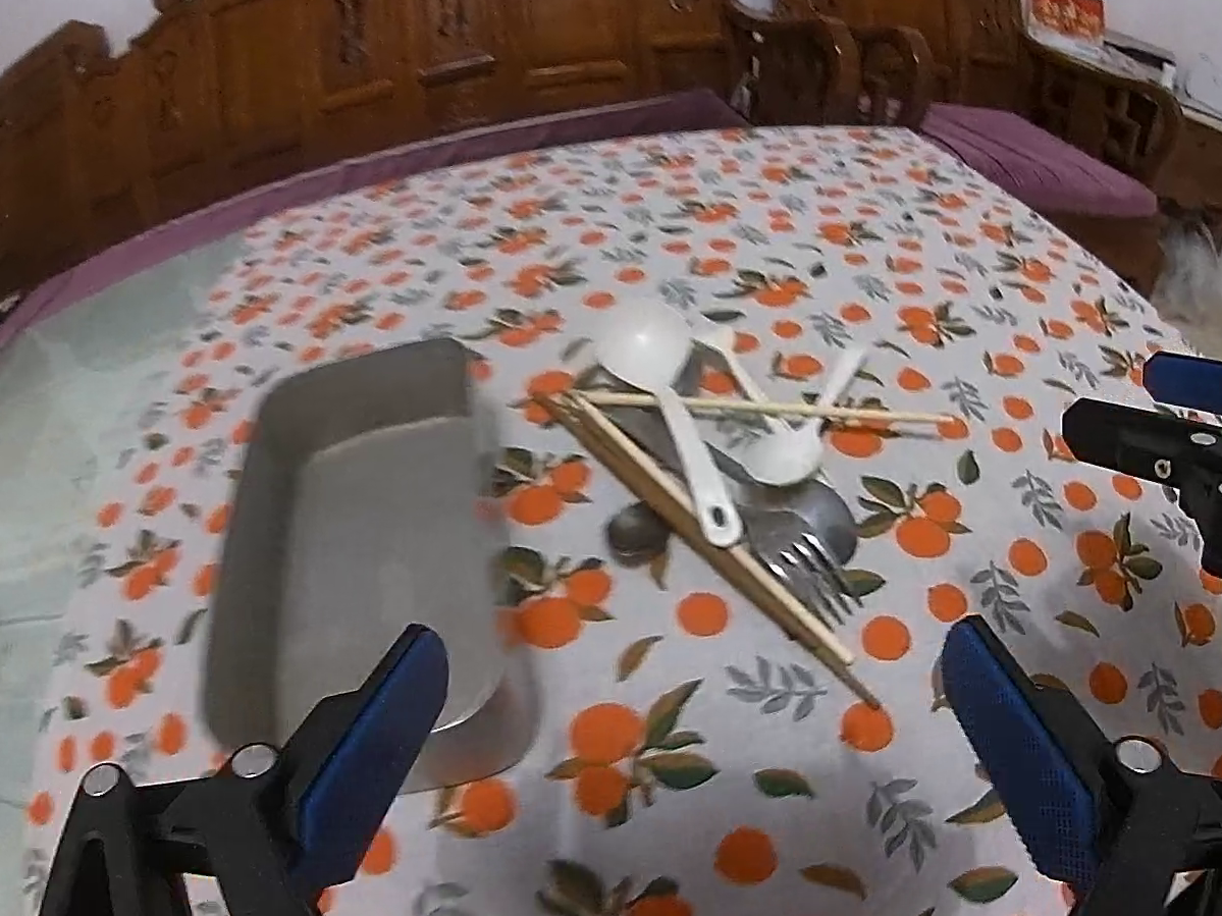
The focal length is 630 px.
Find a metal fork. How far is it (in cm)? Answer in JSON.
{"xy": [785, 542], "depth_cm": 25.9}
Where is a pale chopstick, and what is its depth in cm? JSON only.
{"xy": [592, 395], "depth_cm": 33.3}
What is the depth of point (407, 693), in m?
0.094
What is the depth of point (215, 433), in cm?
33.0
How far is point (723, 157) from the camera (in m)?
0.626
